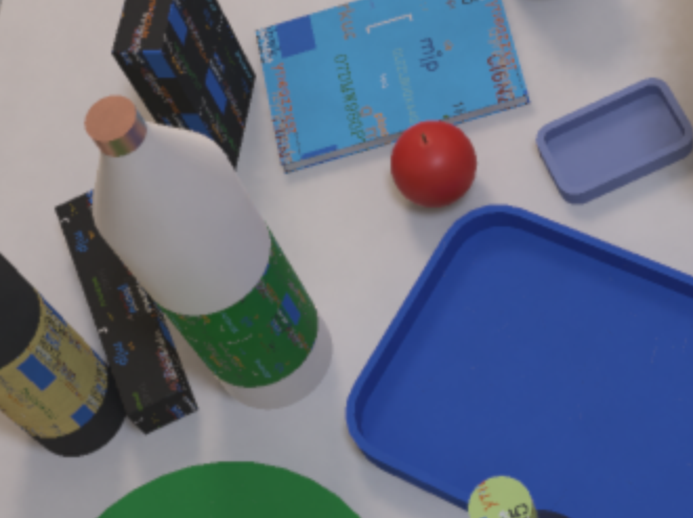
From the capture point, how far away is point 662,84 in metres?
1.112

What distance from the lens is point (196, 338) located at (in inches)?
38.85

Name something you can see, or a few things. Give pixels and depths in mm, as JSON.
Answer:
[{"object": "book", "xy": [389, 66], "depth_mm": 1186}, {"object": "bottle", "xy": [206, 256], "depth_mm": 897}, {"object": "box", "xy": [183, 49], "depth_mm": 1087}]

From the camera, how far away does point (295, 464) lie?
1055mm

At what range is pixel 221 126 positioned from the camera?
1.158 metres

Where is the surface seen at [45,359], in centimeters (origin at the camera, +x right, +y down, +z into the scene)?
(-19.9, 6.7, 99.6)

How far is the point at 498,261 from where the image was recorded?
1089 millimetres

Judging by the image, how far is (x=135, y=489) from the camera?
1.051 metres

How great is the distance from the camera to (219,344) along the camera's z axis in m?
0.987

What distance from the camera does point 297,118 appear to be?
1.183 m
